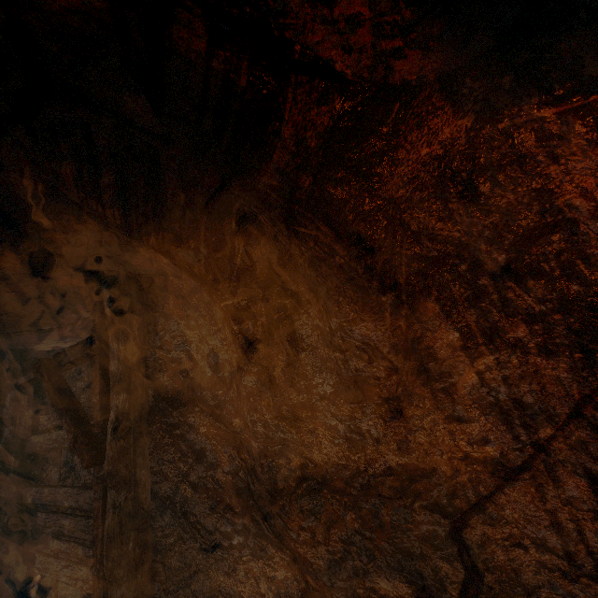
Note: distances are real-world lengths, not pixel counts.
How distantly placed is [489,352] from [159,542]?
12.9 feet

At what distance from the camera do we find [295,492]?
2342mm

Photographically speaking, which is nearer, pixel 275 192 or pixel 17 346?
pixel 275 192

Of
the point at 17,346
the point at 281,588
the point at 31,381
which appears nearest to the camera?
the point at 281,588

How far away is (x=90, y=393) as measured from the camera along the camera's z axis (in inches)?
194

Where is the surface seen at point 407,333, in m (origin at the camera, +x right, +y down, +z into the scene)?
(0.74, 0.23, 2.03)

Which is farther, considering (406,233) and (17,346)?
(17,346)

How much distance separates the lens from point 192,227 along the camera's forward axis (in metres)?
2.20

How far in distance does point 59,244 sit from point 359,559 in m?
3.39

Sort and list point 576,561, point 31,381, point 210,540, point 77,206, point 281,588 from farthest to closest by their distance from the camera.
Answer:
point 31,381, point 210,540, point 281,588, point 77,206, point 576,561

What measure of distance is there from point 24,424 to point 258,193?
574cm

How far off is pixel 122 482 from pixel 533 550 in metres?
3.15

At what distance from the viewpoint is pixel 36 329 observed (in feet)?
14.0

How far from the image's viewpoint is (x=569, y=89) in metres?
1.62

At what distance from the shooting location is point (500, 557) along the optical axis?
1829 millimetres

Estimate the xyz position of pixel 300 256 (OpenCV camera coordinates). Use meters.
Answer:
(0.01, -0.31, 2.19)

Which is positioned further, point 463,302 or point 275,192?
point 463,302

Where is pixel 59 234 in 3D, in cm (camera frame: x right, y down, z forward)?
(-191, -52, 238)

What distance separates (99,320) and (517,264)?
156 inches

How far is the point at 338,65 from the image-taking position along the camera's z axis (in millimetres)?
1396

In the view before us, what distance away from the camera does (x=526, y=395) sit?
1.80 m

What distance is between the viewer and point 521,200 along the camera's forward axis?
1821mm

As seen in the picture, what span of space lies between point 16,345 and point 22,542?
3.04 meters
